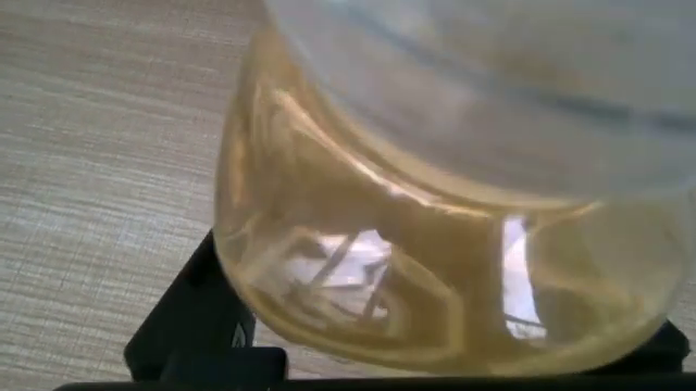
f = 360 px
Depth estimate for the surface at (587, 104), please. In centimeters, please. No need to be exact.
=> 21 centimeters
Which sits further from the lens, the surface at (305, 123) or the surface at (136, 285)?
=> The surface at (305, 123)
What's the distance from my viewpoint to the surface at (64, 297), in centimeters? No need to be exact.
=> 17 centimeters
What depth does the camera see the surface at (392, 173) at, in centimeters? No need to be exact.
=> 19 centimeters
